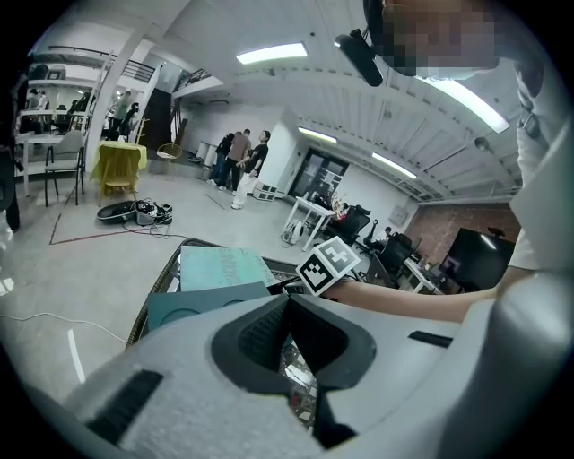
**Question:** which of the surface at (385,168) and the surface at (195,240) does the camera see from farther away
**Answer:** the surface at (385,168)

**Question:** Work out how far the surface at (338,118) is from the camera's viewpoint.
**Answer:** 2.66 meters

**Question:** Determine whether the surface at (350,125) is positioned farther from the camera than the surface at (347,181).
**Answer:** nope

